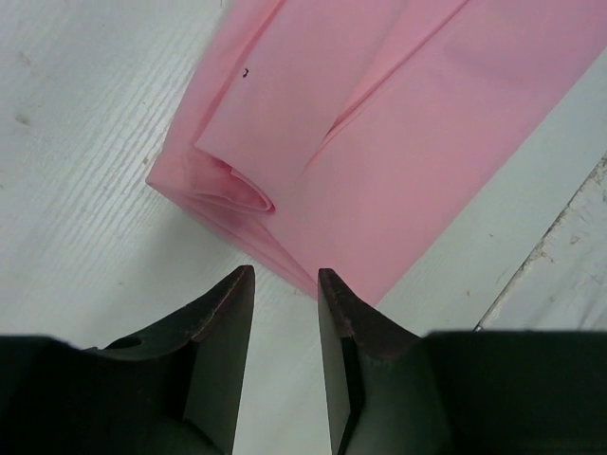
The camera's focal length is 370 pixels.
Q: how far sideways is the cloth near (338, 128) from the tool tip
1) 2.9 cm to the right
2) 2.9 cm to the left
A: 1) 2.9 cm to the right
Q: how far is the cloth near (338, 128) in front of gripper along the direction its pointing
1) 26.7 cm
2) 17.6 cm
3) 11.6 cm
A: 3) 11.6 cm
